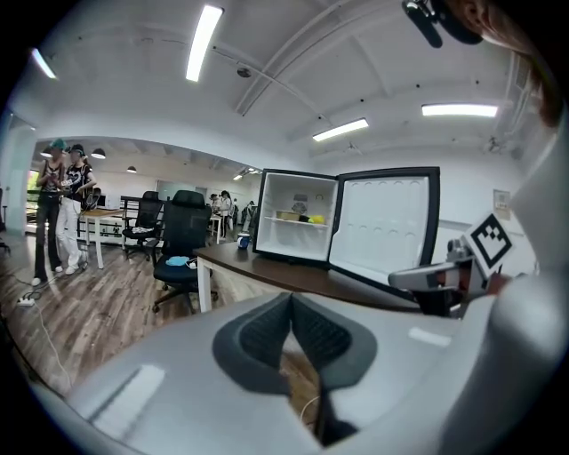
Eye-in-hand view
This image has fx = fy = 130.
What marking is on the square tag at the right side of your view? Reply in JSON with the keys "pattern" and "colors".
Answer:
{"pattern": "blocky square fiducial marker", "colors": ["black", "white"]}
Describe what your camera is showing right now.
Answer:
My wrist camera shows a bright, white-walled workspace with a small fridge on a dark-topped table, black office chairs, a few people in the background, and my dark gripper fingers in the foreground.
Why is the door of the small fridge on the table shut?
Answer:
It isn't shut; the small fridge's door is wide open.
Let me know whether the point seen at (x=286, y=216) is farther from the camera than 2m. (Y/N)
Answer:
N.
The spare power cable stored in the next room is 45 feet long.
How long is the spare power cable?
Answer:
45 feet
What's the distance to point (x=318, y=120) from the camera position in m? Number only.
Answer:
2.81
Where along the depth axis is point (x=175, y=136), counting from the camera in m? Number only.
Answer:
2.15
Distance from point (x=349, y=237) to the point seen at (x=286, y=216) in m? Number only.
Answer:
0.35
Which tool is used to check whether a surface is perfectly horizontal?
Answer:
A spirit level
